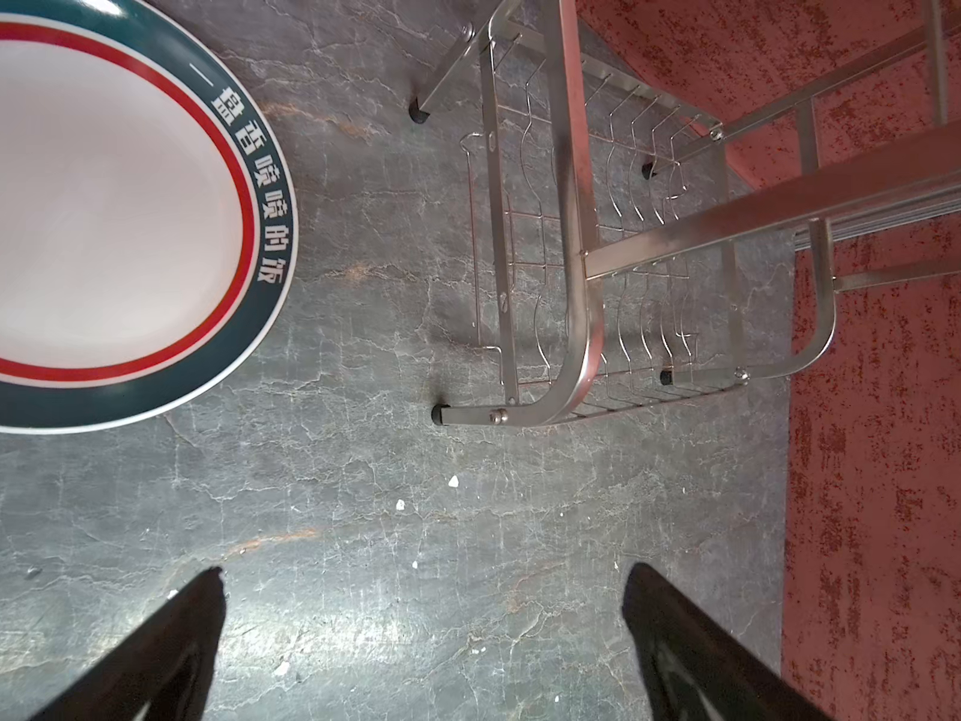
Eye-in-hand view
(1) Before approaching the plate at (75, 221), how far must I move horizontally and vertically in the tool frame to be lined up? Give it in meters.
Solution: You'd move 0.166 m left and 0.055 m up.
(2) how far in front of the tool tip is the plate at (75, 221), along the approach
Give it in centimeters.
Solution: About 13.6 cm along the axis.
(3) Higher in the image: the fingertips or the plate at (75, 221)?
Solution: In the image, the plate at (75, 221) appears higher than the fingertips.
